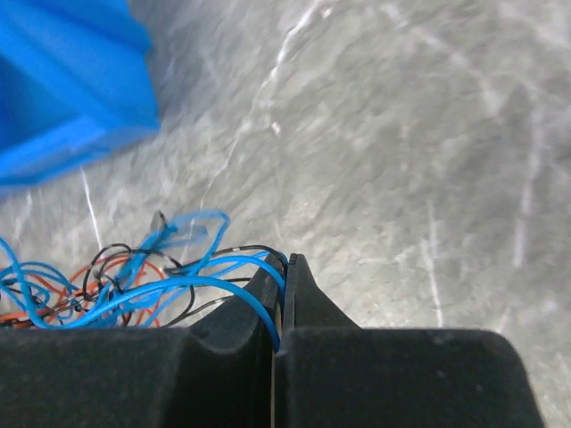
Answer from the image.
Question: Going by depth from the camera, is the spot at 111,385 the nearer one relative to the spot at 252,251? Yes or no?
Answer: Yes

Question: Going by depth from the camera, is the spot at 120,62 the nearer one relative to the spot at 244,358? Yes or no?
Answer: No

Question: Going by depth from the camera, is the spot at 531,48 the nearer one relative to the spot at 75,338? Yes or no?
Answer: No

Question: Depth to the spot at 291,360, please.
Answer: 3.2cm

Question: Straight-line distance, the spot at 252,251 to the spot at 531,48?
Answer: 19.2cm

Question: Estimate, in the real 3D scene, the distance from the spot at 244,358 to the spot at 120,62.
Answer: 23.1cm

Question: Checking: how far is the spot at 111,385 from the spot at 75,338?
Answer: 0.6cm

